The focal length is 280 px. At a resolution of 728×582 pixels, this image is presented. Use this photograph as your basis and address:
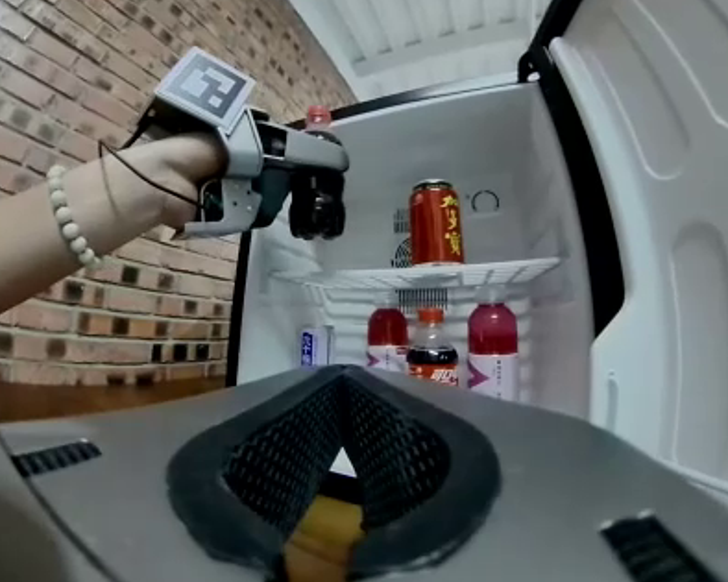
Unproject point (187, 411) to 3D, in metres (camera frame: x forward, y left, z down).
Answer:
(0.075, 0.052, 0.038)

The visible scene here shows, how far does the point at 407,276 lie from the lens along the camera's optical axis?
0.334 meters

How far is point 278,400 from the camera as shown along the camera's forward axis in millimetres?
88

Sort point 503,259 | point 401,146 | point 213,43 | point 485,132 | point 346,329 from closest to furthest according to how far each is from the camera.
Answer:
point 485,132 < point 401,146 < point 503,259 < point 346,329 < point 213,43

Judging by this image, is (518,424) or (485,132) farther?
(485,132)

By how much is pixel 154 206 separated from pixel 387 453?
0.210 meters

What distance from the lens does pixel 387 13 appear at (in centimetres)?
124.4

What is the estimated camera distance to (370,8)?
1205 mm

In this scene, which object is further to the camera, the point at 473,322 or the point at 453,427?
the point at 473,322

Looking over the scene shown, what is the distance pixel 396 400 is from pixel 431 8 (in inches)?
84.60

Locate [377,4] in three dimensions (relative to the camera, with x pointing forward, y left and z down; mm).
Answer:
(1176, -109, -1759)

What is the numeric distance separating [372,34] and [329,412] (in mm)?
2213

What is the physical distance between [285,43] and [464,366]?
1.396m

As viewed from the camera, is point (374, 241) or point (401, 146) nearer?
point (401, 146)

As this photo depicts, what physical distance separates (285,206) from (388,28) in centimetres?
191.1

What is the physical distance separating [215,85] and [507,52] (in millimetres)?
2241

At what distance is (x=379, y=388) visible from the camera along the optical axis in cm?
9.7

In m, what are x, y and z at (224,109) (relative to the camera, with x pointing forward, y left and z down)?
(0.170, 0.109, -0.136)

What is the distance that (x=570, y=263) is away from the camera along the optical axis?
0.781 ft

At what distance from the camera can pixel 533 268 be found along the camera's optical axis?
292 millimetres

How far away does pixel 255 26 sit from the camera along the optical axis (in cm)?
73.8

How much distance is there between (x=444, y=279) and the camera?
35.8cm

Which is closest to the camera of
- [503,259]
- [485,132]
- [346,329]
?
[485,132]
